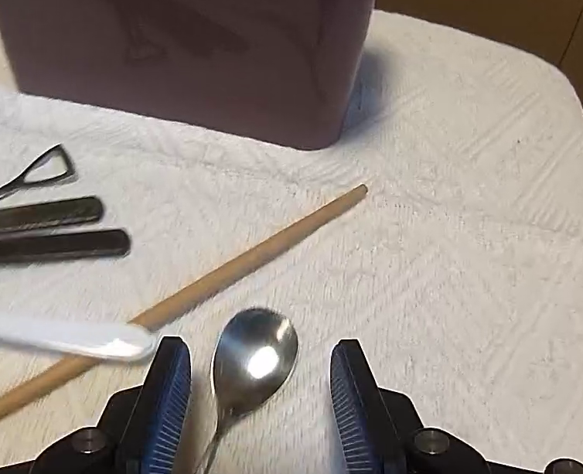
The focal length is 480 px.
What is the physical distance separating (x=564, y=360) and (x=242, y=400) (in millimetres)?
120

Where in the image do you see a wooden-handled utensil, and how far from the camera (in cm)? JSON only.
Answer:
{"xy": [178, 312], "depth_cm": 15.3}

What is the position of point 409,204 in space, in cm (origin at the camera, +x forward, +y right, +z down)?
(19.2, 4.9, -1.3)

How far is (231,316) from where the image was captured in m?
0.155

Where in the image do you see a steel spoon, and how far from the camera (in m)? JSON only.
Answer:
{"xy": [250, 366], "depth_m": 0.132}

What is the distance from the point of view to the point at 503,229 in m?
0.190

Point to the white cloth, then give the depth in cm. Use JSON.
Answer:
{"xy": [486, 280], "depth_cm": 17.4}

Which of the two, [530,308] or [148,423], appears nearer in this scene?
[148,423]

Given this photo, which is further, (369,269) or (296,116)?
(296,116)

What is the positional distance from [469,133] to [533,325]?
10.8 cm

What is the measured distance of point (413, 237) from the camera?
0.600ft

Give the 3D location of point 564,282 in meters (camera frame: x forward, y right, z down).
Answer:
(0.177, 0.115, 0.020)

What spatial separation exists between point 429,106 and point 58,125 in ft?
0.614

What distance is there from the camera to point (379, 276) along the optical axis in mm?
170

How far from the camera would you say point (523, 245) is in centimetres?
18.6

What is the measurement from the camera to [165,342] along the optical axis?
11.6 centimetres

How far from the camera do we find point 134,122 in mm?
207

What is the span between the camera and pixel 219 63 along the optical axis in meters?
0.180

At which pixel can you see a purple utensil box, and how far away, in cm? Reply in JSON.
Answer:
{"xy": [190, 10], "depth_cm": 16.3}

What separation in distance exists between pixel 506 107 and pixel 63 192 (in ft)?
0.766

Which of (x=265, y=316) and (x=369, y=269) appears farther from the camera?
(x=369, y=269)
